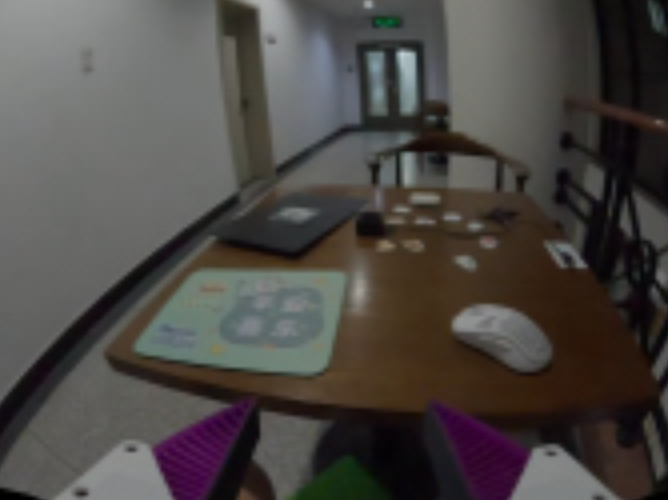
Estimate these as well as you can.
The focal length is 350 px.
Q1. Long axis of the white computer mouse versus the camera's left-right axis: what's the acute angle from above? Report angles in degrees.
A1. 46

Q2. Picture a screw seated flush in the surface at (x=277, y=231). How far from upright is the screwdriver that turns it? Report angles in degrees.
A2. 2

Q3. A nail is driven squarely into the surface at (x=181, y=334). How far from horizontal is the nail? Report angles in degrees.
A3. 89

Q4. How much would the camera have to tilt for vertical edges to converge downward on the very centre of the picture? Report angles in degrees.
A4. 64

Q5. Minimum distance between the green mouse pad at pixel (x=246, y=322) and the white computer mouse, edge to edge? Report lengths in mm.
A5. 135

